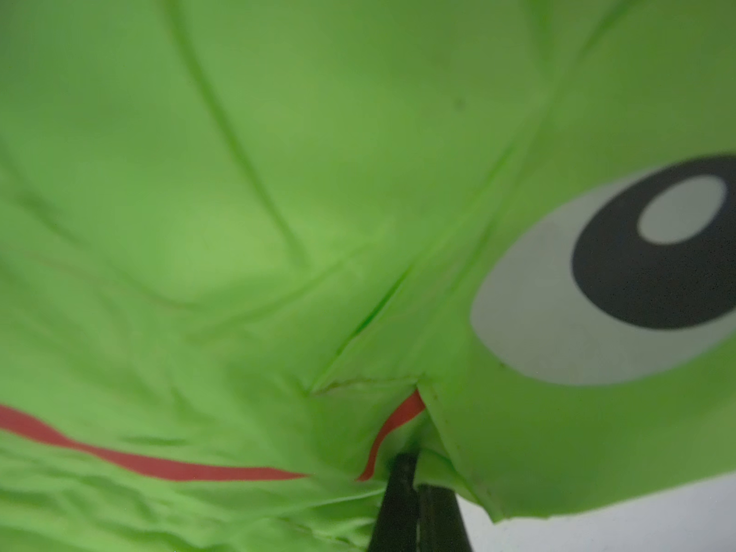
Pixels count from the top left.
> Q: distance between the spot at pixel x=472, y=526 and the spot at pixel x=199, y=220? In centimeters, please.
Approximately 16.5cm.
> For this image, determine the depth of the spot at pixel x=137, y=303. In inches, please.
Approximately 2.8in.
